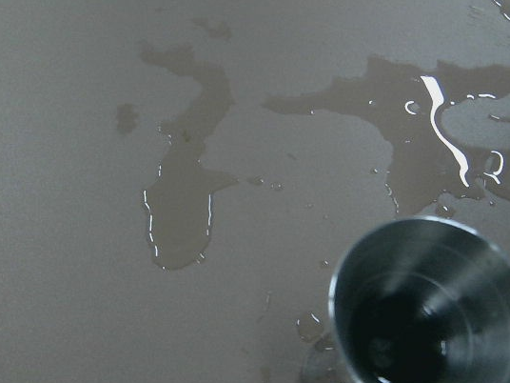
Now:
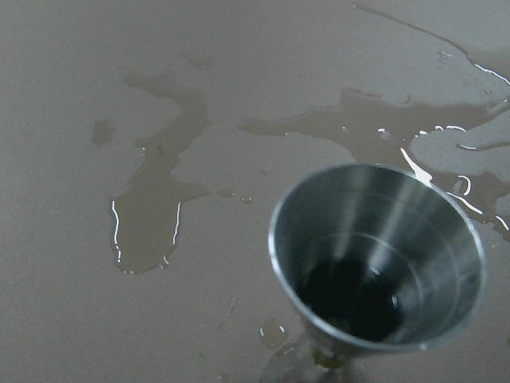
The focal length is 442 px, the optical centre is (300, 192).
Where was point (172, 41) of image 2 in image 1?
[186, 7]
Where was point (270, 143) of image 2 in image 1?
[296, 123]
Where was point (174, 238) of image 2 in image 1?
[208, 231]
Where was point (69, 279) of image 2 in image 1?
[111, 278]
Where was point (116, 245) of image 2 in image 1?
[152, 240]
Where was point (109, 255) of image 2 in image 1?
[147, 252]
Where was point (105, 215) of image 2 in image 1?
[138, 210]
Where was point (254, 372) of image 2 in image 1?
[294, 364]
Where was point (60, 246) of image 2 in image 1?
[98, 244]
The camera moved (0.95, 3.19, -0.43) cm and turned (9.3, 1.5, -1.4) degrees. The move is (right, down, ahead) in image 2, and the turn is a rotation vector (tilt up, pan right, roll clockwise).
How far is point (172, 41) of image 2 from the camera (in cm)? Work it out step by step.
Same point in image 1: (186, 7)
Lens distortion: small
With the camera's turn undone = (186, 7) rotated by (-9.3, -1.5, 1.4) degrees = (183, 83)
Disparity in y = 83 - 41 = 42 px
Pixels from centre = 83 - 192 = -109 px
Depth = (focal length × move down - pixels from centre × move ahead) / disparity = (442 × 3.19 - (-109) × (-0.43)) / 42 = (1409.98 - 46.87) / 42 = 1363.11 / 42 = 32.5 cm
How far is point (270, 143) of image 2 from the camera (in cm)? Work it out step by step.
Same point in image 1: (296, 123)
Lens distortion: small
With the camera's turn undone = (296, 123) rotated by (-9.3, -1.5, 1.4) degrees = (285, 195)
Disparity in y = 195 - 143 = 52 px
Pixels from centre = 195 - 192 = 3 px
Depth = (focal length × move down - pixels from centre × move ahead) / disparity = (442 × 3.19 - 3 × (-0.43)) / 52 = (1409.98 - (-1.29)) / 52 = 1411.27 / 52 = 27.1 cm
